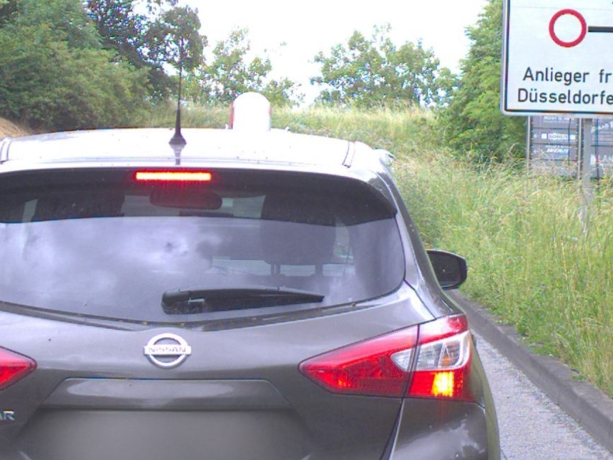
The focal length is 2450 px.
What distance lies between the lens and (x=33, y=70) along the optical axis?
7113cm

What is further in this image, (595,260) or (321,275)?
(595,260)

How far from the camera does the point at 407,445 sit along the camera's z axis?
6132 millimetres

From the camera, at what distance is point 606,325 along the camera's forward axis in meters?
14.6

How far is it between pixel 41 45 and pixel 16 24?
0.96m

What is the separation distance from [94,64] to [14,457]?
2626 inches

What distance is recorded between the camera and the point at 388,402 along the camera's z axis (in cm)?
617

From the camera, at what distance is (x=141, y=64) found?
74.0m

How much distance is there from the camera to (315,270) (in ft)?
20.6

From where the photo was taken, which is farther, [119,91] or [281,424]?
[119,91]

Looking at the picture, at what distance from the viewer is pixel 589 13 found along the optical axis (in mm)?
22351

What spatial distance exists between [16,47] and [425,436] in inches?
2625

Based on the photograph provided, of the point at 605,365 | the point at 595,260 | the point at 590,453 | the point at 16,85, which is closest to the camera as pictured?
the point at 590,453

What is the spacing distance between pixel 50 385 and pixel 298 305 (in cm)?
67

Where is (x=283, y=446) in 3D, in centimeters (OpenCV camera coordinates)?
(-6, 53, 610)

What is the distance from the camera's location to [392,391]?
244 inches

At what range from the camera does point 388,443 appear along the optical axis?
620cm

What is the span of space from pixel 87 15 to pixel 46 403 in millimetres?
68746

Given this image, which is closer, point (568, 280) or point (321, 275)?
point (321, 275)

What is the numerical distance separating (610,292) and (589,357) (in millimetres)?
404

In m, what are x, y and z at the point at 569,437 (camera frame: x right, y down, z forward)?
(1.35, 1.06, 12.64)

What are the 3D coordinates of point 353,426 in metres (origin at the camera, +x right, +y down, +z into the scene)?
(0.12, 0.48, 6.09)

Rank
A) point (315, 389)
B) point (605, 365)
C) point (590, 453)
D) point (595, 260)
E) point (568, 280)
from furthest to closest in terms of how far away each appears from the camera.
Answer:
point (568, 280) > point (595, 260) > point (605, 365) > point (590, 453) > point (315, 389)
